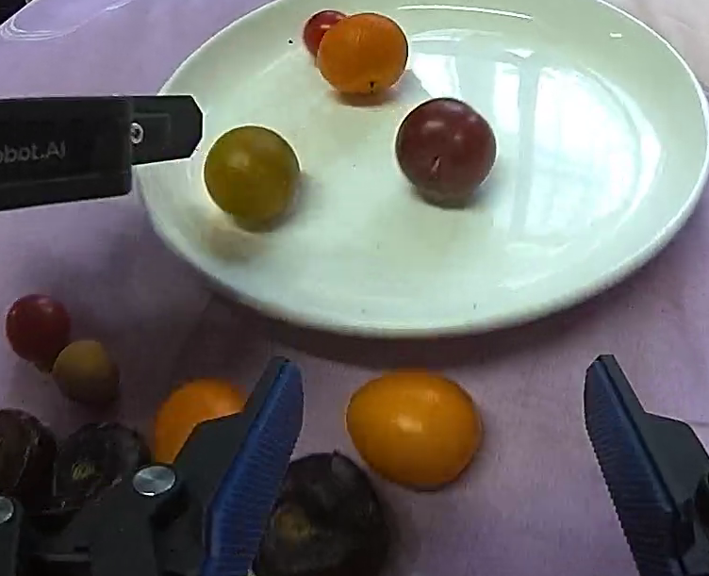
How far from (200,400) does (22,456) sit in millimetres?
79

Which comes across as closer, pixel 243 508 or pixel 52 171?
pixel 243 508

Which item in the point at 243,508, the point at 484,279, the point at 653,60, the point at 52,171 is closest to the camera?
the point at 243,508

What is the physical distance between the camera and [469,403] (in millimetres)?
164

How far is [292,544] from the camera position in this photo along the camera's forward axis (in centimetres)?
15.1

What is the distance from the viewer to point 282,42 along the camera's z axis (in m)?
0.315

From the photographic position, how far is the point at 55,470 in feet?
0.582

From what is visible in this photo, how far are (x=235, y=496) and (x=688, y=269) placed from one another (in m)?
0.194

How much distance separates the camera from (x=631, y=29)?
0.834ft

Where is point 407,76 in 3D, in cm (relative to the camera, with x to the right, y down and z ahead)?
(2.6, -11.1, 29.2)

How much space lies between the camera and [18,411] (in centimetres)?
19.4

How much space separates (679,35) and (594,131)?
0.392ft

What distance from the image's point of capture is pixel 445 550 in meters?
0.161

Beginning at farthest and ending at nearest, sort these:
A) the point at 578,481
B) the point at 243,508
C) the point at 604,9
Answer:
the point at 604,9
the point at 578,481
the point at 243,508

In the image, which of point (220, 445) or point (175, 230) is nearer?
point (220, 445)

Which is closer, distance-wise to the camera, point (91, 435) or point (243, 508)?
point (243, 508)

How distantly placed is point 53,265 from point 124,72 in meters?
0.160

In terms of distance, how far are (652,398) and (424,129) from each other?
0.128 m

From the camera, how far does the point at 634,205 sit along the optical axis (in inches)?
8.25

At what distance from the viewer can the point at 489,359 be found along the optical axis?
195 millimetres

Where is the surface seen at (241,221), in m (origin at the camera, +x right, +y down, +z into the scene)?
(-0.047, -0.027, 0.239)

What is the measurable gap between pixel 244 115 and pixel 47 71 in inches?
7.99

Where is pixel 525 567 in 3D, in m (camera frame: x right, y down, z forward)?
(0.047, 0.084, 0.153)
